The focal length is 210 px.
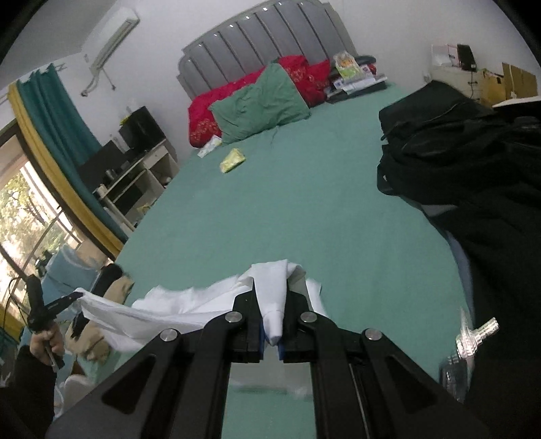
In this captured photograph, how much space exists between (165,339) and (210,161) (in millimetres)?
1109

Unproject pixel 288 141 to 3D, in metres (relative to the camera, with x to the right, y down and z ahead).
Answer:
(0.077, -0.316, 0.758)

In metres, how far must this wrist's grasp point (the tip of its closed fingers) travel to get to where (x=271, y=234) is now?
0.308

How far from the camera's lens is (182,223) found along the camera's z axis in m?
0.692

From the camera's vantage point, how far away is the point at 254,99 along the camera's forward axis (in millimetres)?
943

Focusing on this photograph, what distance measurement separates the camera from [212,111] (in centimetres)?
120.4

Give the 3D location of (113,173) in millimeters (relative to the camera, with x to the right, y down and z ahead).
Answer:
(-1422, -458, 1489)

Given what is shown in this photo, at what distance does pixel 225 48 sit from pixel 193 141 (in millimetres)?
831

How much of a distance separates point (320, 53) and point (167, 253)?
1611mm

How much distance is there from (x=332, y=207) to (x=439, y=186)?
218mm

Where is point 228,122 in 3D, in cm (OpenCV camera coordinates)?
(-24.2, -60.7, 113.1)

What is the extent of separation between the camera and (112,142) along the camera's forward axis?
1.513m

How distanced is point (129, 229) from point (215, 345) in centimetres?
188.7

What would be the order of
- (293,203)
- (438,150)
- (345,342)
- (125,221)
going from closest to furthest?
(345,342), (438,150), (293,203), (125,221)

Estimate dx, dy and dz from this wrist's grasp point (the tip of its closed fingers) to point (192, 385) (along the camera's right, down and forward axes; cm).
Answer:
(-2.3, 1.0, -8.6)

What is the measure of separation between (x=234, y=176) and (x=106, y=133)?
78.60 inches

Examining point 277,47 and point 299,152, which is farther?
point 277,47

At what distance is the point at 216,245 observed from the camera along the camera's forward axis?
0.501 m

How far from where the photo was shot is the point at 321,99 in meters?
0.942

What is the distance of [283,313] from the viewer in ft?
0.271

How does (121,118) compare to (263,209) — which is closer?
(263,209)

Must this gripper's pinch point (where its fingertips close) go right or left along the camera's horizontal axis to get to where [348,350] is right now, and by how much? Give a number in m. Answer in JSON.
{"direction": "right", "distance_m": 0.028}

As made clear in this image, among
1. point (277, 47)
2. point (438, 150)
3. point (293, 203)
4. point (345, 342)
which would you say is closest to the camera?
point (345, 342)

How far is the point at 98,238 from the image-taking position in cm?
134.4

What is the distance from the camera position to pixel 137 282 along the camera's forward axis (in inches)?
22.45

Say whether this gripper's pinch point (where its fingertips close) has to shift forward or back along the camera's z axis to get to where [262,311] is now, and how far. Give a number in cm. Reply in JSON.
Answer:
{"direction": "back", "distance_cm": 4.4}

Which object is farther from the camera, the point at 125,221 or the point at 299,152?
the point at 125,221
